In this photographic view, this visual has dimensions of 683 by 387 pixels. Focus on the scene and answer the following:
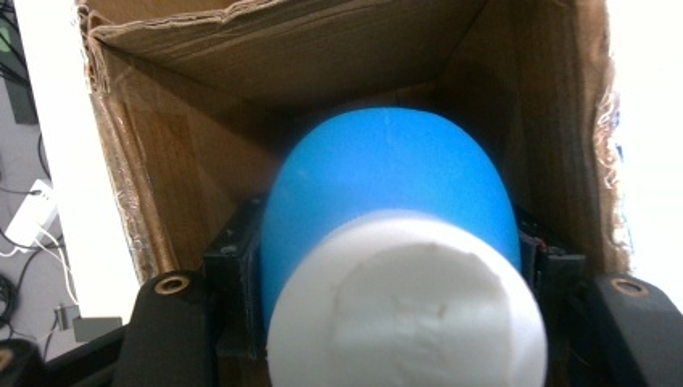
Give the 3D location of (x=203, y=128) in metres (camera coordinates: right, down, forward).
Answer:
(-0.044, -0.021, 0.110)

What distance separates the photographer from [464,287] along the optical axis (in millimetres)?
55

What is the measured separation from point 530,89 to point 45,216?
4.407ft

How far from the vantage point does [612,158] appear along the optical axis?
0.064m

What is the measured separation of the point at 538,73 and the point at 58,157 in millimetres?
342

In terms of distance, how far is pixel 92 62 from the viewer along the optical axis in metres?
0.072

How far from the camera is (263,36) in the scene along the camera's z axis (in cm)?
8.5

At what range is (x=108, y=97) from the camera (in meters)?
0.073

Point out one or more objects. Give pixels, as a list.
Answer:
- box (266, 55)

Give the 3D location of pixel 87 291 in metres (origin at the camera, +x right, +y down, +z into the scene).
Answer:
(-0.213, 0.081, 0.291)

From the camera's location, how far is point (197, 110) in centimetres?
10.7

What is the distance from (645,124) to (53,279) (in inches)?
55.44

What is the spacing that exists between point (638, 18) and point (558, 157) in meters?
0.198

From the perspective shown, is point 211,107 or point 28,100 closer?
point 211,107

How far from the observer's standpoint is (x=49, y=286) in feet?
3.530

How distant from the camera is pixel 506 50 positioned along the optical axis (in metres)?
0.096

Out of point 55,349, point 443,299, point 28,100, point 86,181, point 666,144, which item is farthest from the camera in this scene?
point 55,349

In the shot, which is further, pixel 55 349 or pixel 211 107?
pixel 55 349
